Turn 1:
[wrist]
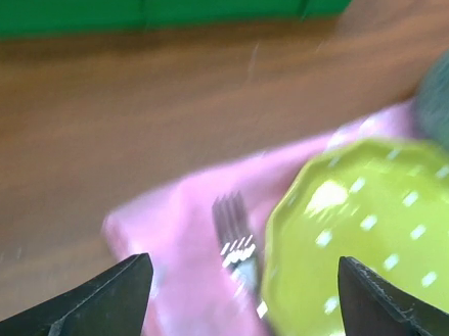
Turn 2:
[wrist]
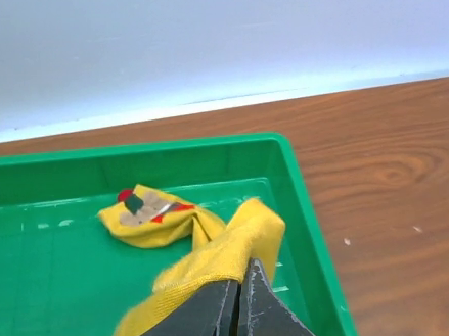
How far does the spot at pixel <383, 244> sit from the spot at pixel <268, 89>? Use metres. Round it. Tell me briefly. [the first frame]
I'd say 0.15m.

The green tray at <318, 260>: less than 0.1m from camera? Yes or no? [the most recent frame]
No

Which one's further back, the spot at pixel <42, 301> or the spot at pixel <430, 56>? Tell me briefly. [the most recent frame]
My answer is the spot at pixel <430, 56>.

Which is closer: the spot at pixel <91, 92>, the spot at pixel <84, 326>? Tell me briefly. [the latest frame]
Looks like the spot at pixel <84, 326>.

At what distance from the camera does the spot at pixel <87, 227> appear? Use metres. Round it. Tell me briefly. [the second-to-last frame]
Roughly 0.26m from the viewpoint.

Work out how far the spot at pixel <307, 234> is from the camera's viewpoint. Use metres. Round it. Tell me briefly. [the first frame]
I'd say 0.26m.

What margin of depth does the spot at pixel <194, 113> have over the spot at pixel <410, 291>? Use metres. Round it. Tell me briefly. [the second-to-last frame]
About 0.04m further away.

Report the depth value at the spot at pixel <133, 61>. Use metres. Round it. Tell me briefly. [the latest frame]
Maybe 0.48m.

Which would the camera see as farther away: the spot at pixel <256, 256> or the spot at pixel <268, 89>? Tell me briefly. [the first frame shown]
The spot at pixel <268, 89> is farther.

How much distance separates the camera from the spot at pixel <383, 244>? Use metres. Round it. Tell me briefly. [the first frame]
Maybe 0.27m.

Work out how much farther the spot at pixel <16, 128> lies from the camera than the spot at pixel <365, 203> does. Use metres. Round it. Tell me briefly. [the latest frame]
The spot at pixel <16, 128> is farther by 0.07m.

